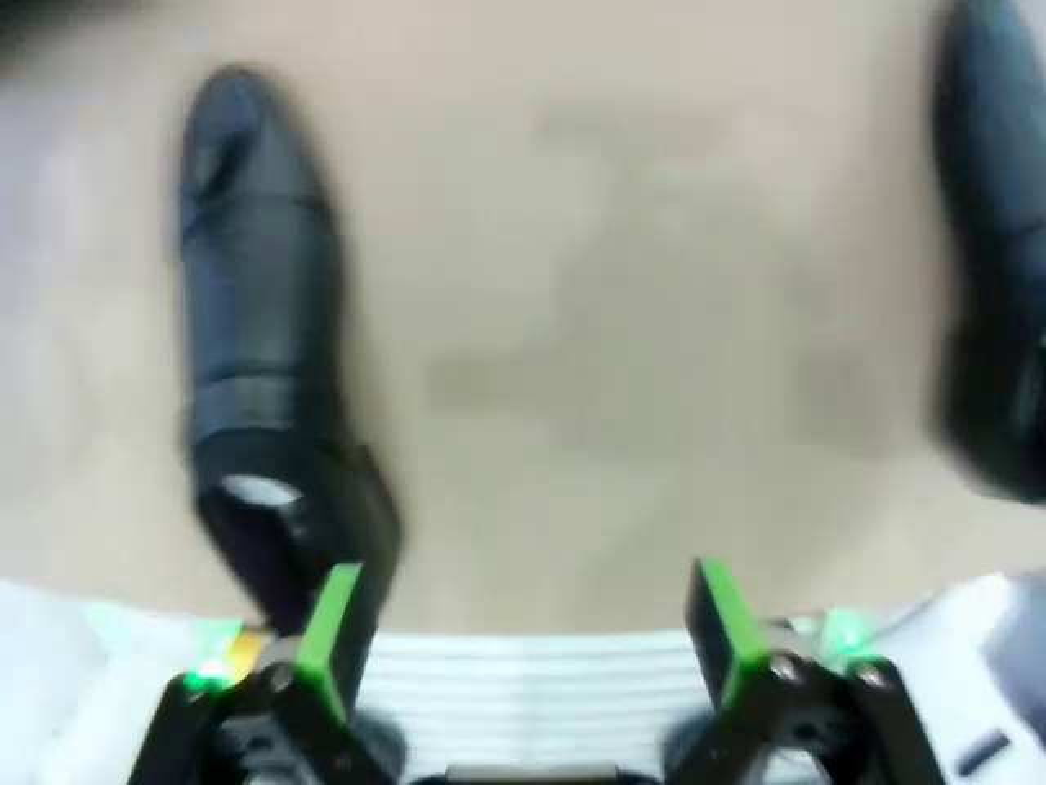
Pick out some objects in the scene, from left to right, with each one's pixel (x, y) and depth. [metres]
- black leather shoe: [285, 488], 0.211 m
- black leather shoe: [989, 118], 0.181 m

